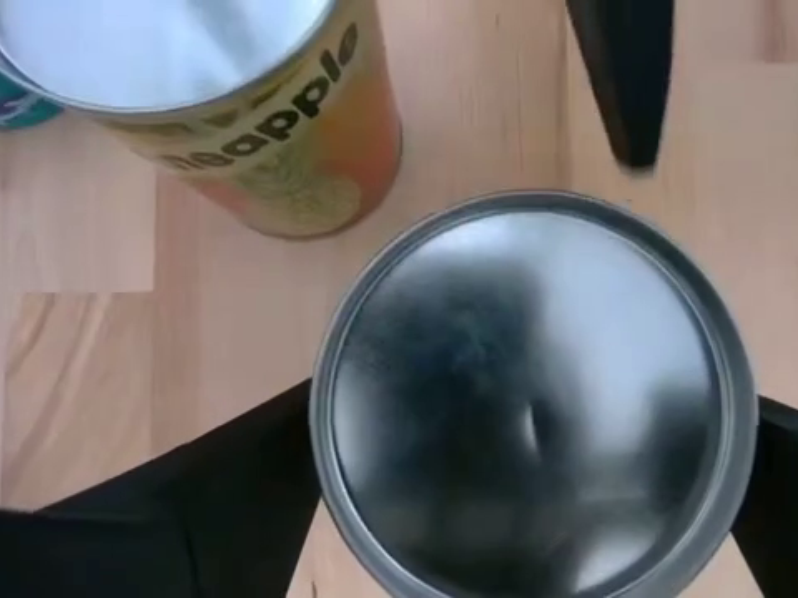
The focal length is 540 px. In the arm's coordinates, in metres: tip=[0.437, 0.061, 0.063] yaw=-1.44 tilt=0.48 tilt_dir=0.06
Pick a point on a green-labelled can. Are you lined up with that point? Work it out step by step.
Green-labelled can: pixel (532, 391)
Spot straight below the gripper: (521, 392)
Gap right in the picture ≈ -0.002 m
Gap up in the picture ≈ 0.002 m
Picture right, in the arm's axes = (cos(yaw), sin(yaw)) = (cos(-1.44), sin(-1.44)) = (0.130, -0.991)
Picture up, in the arm's axes = (-sin(yaw), cos(yaw)) = (0.991, 0.130)
Move = gap right · picture right + gap up · picture up = -0.002 · (0.130, -0.991) + 0.002 · (0.991, 0.130) = (0.002, 0.002) m
New position = tip + move = (0.437, 0.061) + (0.002, 0.002) = (0.439, 0.063) m
Distance to move = √(0.002² + 0.002²) = 0.003 m
Lined up (within 0.02 m)? 0.003 < 0.02, so yes
